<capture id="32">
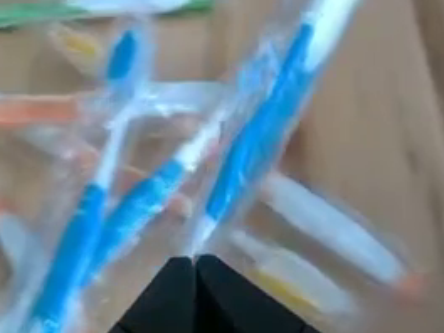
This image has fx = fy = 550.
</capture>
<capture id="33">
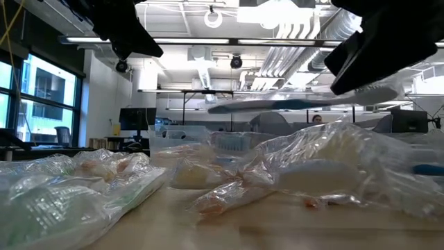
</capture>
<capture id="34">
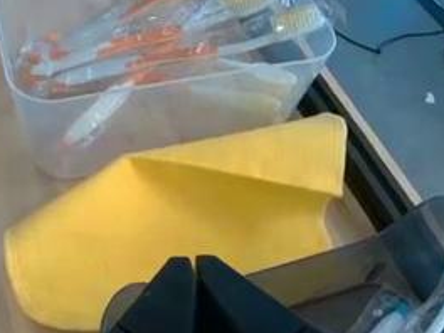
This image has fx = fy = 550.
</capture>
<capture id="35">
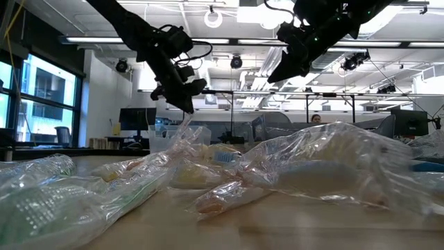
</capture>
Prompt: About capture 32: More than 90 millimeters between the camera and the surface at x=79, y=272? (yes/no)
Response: yes

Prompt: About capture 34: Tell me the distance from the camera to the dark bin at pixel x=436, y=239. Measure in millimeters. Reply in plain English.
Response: 287 millimeters from the camera.

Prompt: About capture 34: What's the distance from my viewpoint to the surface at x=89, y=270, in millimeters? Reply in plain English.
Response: Approximately 287 millimeters.

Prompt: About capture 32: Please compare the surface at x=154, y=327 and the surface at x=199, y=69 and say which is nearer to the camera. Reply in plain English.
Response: The surface at x=154, y=327, by the look of it.

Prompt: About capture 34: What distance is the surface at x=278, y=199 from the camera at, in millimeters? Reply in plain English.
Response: About 335 millimeters.

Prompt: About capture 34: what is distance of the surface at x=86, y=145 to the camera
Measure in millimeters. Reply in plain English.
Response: 345 millimeters or so.

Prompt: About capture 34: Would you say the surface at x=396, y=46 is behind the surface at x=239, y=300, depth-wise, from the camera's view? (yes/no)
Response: yes

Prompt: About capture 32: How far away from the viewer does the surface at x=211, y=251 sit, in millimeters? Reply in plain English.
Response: Maybe 199 millimeters.

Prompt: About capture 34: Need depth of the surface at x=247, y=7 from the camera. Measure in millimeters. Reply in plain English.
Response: 363 millimeters or so.

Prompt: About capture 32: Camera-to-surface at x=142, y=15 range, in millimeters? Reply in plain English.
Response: About 260 millimeters from the camera.

